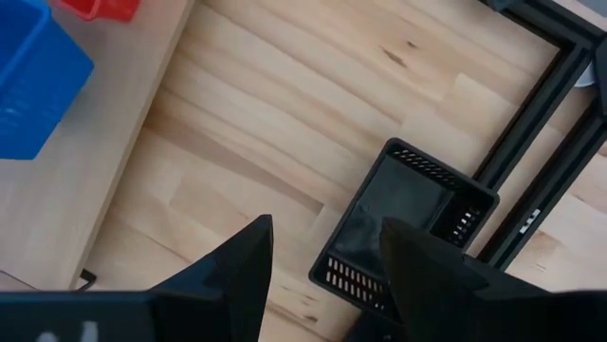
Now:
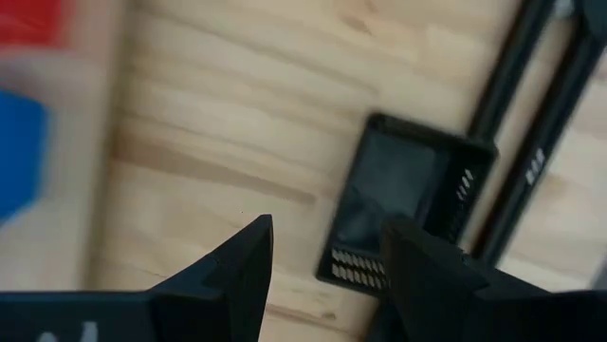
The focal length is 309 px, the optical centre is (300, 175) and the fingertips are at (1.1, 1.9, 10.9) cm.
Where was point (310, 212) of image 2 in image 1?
[315, 218]
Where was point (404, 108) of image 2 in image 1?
[421, 141]
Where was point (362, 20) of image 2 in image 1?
[401, 57]
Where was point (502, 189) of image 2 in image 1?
[495, 234]
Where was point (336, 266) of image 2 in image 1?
[330, 273]
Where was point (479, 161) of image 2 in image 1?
[480, 204]
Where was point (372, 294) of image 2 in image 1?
[357, 305]
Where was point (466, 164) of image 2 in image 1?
[467, 205]
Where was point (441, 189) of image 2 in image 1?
[440, 222]
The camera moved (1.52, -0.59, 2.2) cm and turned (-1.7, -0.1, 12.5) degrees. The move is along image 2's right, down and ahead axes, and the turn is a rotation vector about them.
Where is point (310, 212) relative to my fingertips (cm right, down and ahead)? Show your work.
Same point in image 1: (315, 218)
Lens distortion: small
Without the rotation = (315, 218) rotated by (1.7, 0.1, -12.5) degrees = (323, 204)
Parallax in x = 323 - 310 = 13 px
Pixels from centre = 323 - 300 = 23 px
Depth = (focal length · move right - pixels from centre · move ahead) / parallax = (309 · 1.52 - 23 · 2.2) / 13 = (469.68 - 50.6) / 13 = 419.08 / 13 = 32.2 cm
Right of the camera = (x - centre x) · depth / focal length = (310 - 300) · 32.2 / 309 = 1.0 cm
Down from the camera = (y - centre y) · depth / focal length = (212 - 175) · 32.2 / 309 = 3.9 cm
Offset = (right, down, depth) - fingertips = (1.0, 3.9, 32.2) - (1.1, 1.9, 10.9) = (-0.1, 2.0, 21.3) cm
Between the fingers? no
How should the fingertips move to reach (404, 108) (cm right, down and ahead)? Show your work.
Same point in image 1: (421, 141)
Lens distortion: small
Without the rotation = (421, 141) rotated by (1.7, 0.1, -12.5) degrees = (411, 106)
Parallax in x = 411 - 404 = 7 px, too small to triangulate
Estimated depth ≈ 29.6 cm
Right of the camera = (x - centre x) · depth / focal length = (404 - 300) · 29.6 / 309 = 10.0 cm
Down from the camera = (y - centre y) · depth / focal length = (108 - 175) · 29.6 / 309 = -6.4 cm
Offset = (right, down, depth) - fingertips = (10.0, -6.4, 29.6) - (1.1, 1.9, 10.9) = (8.9, -8.3, 18.7) cm
Between the fingers? no
